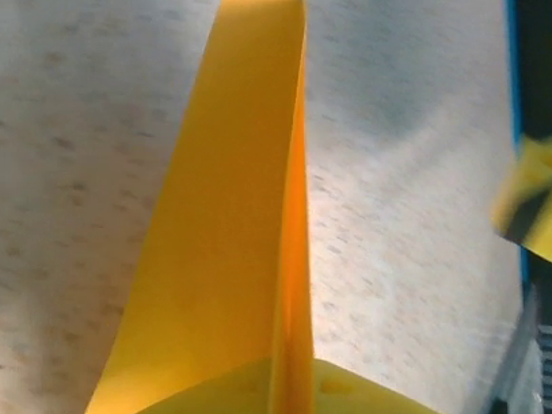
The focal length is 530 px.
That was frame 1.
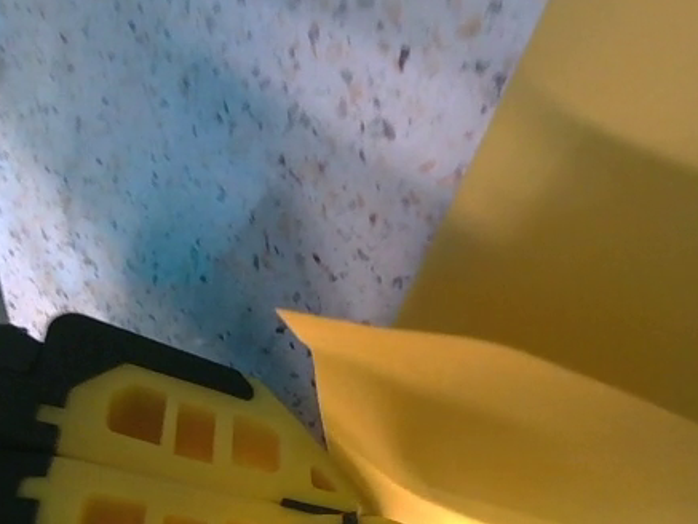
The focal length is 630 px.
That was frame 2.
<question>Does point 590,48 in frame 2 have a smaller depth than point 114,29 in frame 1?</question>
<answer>Yes</answer>
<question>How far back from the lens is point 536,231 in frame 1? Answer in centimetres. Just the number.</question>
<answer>18.2</answer>
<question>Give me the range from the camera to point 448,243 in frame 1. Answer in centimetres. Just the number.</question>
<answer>36.3</answer>
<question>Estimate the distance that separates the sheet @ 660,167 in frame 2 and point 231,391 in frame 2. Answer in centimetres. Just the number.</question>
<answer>8.2</answer>
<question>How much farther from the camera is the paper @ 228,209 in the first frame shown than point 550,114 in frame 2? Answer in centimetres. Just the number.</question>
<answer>4.5</answer>
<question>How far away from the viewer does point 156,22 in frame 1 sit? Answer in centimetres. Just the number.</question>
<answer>14.4</answer>
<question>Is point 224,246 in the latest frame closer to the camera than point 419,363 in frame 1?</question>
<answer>Yes</answer>
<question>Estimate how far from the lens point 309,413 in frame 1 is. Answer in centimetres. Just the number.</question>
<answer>7.1</answer>
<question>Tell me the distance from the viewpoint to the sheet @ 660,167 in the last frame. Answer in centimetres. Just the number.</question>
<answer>8.4</answer>
